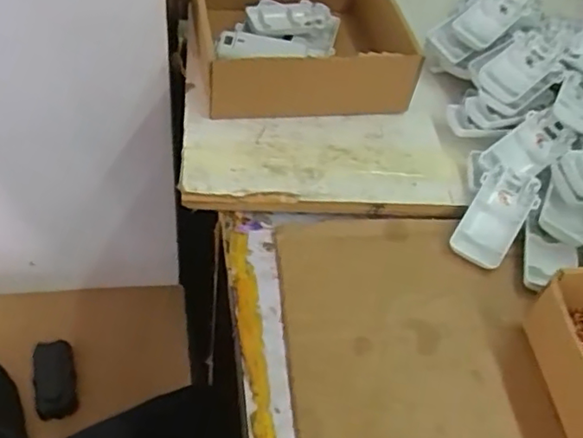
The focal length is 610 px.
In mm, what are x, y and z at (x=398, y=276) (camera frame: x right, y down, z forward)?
(90, 49, 513)

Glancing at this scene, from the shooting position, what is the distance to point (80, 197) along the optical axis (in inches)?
29.99

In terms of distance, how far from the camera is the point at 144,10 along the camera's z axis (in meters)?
0.574

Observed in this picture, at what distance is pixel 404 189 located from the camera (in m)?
0.560

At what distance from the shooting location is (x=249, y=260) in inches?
20.46

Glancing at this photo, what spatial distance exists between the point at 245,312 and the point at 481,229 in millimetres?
218

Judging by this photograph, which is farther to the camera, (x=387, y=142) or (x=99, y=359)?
(x=99, y=359)

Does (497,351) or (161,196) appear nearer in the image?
(497,351)

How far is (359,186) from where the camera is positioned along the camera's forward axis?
0.550 meters

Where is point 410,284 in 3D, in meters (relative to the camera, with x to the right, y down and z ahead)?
(0.099, 0.055, 0.508)

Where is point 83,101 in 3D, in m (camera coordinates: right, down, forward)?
(-0.225, -0.127, 0.662)

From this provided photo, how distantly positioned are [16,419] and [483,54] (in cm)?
70.7

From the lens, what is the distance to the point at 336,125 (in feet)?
1.982

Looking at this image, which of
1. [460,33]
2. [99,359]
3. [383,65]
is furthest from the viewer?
[99,359]

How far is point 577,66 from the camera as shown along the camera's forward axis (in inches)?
24.57

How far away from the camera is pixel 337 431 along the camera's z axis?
42.1 cm

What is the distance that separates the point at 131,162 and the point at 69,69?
12.9 cm

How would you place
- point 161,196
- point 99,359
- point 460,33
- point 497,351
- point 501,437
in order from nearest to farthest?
point 501,437, point 497,351, point 460,33, point 161,196, point 99,359

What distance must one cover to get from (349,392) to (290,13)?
1.392 feet

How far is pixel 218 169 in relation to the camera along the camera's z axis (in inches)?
21.49

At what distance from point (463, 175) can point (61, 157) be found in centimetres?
45.5

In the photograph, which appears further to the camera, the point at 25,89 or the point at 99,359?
the point at 99,359

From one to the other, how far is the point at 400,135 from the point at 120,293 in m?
0.524
